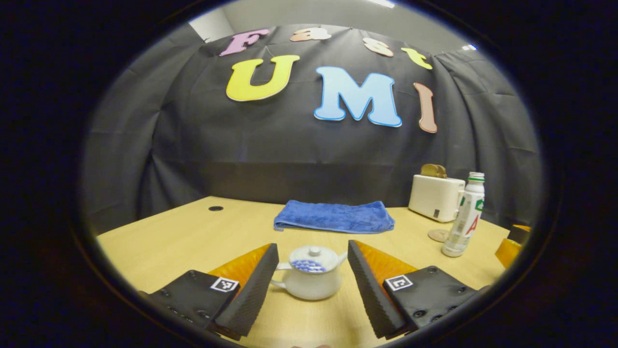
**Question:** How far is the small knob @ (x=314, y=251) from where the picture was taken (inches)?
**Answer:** It's roughly 6.1 in from the lens.

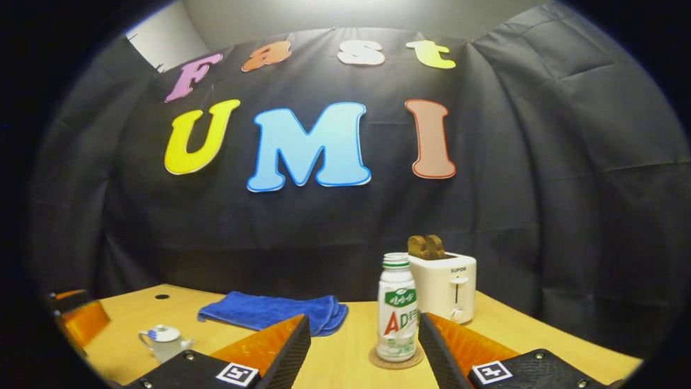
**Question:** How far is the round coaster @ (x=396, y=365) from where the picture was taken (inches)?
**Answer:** It's roughly 9.6 in from the lens.

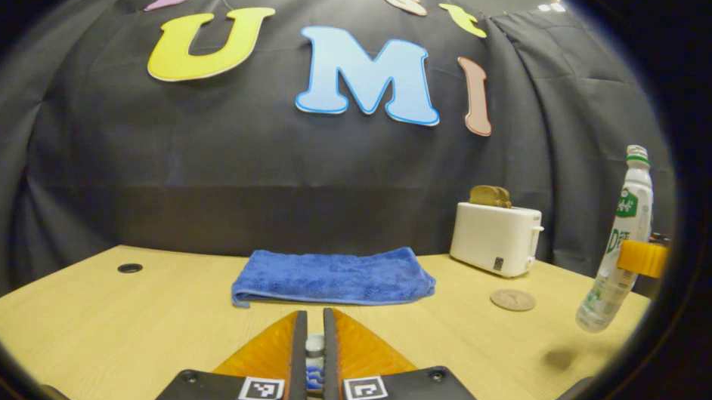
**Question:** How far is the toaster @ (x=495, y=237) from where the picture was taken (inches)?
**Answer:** It's roughly 19.7 in from the lens.

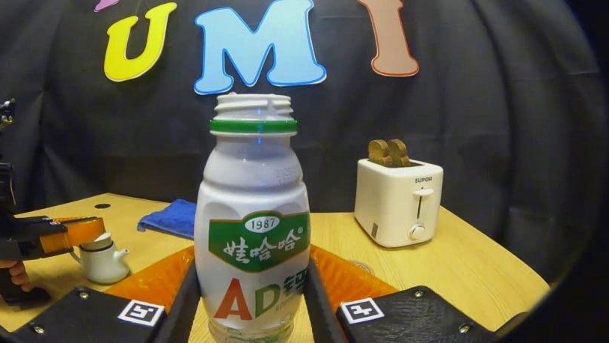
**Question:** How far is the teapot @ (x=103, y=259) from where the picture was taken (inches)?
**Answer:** It's roughly 8.9 in from the lens.

